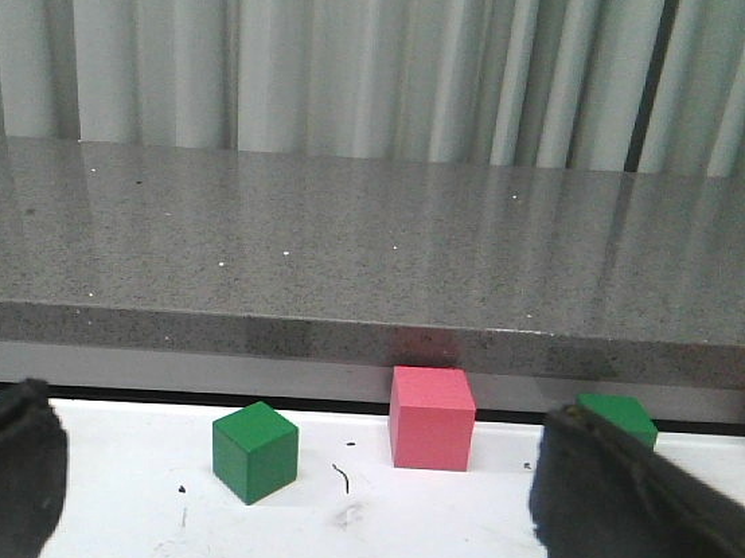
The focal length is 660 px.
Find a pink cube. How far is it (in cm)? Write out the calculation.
Location: (432, 406)
Edge pixels: (428, 468), (435, 369)
Size in pixels = √((435 − 428)² + (468 − 369)²) = 99 px
Physical size ≈ 8.1 cm
Distance = focal length × physical size / size in pixels = 660 × 8.1 / 99 = 54.0 cm
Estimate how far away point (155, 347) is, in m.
0.58
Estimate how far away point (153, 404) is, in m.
0.60
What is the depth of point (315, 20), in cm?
109.6
